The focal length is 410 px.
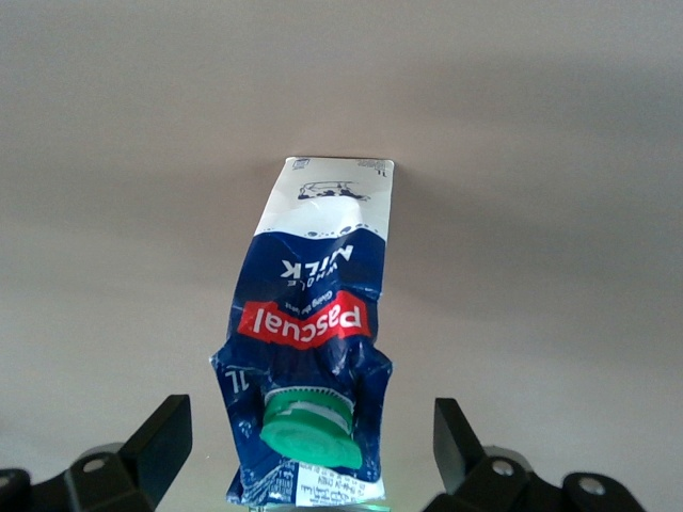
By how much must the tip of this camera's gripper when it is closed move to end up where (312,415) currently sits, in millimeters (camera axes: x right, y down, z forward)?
(1, -11, -37)

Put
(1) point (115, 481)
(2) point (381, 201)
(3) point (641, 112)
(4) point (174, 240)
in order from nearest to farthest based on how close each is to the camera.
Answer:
(1) point (115, 481) → (2) point (381, 201) → (3) point (641, 112) → (4) point (174, 240)

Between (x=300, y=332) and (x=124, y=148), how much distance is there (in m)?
0.220

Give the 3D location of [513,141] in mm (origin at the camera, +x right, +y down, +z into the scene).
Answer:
(110, -75, 265)

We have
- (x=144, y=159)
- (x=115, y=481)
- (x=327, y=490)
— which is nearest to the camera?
(x=115, y=481)

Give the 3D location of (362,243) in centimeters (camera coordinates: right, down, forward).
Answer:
(0.8, -0.6, 17.9)

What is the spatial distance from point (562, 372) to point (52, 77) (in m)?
0.464

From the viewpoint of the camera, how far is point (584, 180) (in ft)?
0.906

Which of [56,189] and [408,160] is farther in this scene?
[56,189]

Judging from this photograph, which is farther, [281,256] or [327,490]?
[281,256]

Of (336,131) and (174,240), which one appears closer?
(336,131)

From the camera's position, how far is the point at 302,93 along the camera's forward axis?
0.851ft

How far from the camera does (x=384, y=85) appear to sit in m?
0.253

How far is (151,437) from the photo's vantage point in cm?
11.9

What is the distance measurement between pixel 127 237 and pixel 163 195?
5.6cm

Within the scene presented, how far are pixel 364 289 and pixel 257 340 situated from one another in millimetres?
44

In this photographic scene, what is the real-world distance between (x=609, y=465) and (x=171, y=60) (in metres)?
0.571

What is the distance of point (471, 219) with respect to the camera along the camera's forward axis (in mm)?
299

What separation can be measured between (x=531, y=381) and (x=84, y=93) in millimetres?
431

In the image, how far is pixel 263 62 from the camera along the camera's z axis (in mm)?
251

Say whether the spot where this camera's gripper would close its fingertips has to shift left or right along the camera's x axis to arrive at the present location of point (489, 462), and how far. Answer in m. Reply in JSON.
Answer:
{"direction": "right", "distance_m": 0.049}

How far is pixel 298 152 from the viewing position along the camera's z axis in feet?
0.924

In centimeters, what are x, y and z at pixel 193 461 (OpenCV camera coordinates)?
(-19.0, 25.8, 51.8)

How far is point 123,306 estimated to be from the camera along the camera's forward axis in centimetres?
37.5

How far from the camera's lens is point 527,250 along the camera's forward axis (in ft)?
1.014

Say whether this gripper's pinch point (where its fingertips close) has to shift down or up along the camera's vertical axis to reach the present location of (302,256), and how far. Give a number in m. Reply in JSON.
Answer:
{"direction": "up", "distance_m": 0.060}

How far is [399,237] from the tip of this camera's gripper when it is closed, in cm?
17.5
